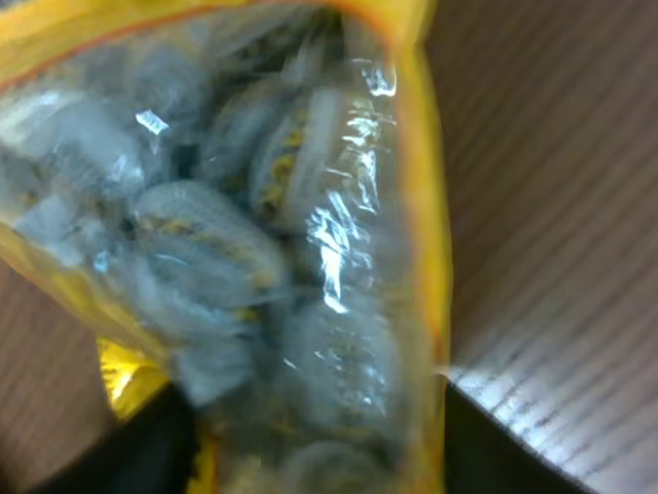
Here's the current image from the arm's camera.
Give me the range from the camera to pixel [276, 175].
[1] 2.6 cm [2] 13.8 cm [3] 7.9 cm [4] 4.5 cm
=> [3]
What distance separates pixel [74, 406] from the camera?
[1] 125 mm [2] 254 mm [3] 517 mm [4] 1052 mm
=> [1]
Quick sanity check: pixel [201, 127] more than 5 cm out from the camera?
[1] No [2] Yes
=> [2]
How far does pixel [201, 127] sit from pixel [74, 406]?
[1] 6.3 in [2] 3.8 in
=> [2]
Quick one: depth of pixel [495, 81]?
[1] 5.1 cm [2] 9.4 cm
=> [2]
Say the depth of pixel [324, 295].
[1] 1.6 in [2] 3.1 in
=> [2]
